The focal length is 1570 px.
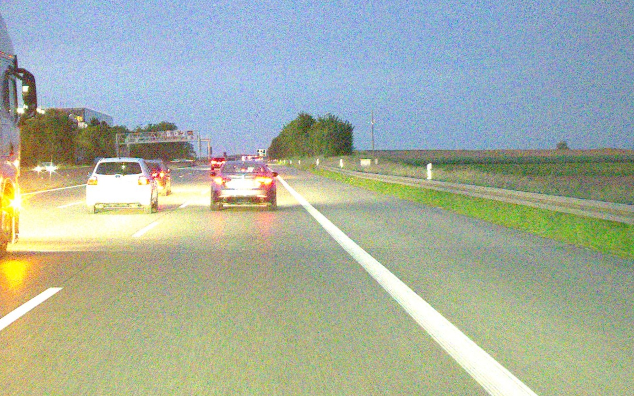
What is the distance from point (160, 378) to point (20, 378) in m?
0.97

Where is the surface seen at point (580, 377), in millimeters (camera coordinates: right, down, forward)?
(1809, 1223, 10850)

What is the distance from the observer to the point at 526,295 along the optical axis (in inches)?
683

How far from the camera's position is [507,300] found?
16641mm

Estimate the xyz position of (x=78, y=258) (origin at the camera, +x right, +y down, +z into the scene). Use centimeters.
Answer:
(-350, 88, 2297)

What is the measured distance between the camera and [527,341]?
13001 mm

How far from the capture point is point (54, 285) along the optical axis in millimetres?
18243

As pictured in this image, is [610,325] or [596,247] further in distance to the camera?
[596,247]

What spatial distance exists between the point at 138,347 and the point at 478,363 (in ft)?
9.16

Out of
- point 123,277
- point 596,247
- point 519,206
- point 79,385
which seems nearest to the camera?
point 79,385

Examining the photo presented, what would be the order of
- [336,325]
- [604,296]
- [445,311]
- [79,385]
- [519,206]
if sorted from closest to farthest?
[79,385] < [336,325] < [445,311] < [604,296] < [519,206]

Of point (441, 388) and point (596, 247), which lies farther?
point (596, 247)

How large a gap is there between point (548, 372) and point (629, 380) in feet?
1.91

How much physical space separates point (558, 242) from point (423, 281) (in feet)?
31.0

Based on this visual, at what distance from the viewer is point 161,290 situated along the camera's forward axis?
17.6 meters

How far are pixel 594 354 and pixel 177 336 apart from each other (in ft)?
11.5

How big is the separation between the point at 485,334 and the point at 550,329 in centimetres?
74

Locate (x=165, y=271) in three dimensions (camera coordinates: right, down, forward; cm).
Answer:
(-195, 95, 2019)

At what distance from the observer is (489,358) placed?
11796mm

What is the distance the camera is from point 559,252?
25061mm

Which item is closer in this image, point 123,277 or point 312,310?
point 312,310

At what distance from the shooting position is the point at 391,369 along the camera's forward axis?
11259mm

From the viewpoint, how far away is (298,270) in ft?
68.6
